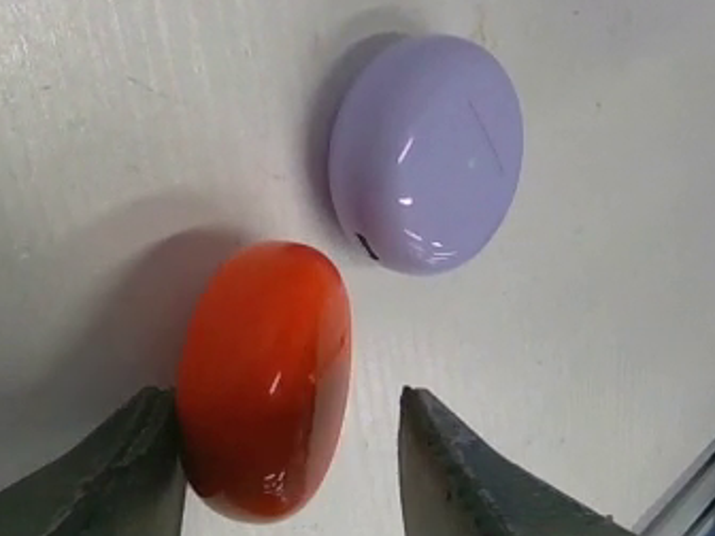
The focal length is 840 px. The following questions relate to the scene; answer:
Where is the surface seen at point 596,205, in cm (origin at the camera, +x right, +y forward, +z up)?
(7.1, 25.5, 1.8)

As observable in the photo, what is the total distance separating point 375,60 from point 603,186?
115 mm

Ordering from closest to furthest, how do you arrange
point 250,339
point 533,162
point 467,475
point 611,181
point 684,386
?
1. point 467,475
2. point 250,339
3. point 533,162
4. point 611,181
5. point 684,386

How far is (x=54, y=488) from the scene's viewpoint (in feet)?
0.299

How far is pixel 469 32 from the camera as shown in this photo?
19.5 centimetres

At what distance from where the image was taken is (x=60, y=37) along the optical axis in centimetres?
12.4

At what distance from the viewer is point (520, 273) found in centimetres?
23.2

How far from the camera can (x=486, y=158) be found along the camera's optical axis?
176mm

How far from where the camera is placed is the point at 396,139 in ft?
0.524

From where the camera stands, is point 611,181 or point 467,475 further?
point 611,181

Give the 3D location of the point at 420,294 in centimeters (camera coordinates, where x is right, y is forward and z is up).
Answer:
(1.5, 20.1, -0.6)

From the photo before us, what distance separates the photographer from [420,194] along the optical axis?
0.164 m

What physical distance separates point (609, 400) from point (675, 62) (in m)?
0.112

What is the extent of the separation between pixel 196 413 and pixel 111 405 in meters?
0.025

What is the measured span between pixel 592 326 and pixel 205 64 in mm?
170

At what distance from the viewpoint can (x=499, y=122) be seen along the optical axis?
0.581ft

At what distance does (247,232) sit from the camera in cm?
15.8

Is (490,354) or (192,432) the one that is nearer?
(192,432)

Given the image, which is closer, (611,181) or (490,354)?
(490,354)

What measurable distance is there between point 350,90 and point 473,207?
3.6 cm

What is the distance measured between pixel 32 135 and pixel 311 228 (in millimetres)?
62

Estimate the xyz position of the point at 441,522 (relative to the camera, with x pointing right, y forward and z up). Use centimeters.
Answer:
(1.0, 9.7, -3.0)

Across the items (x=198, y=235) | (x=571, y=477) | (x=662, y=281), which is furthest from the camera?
(x=662, y=281)
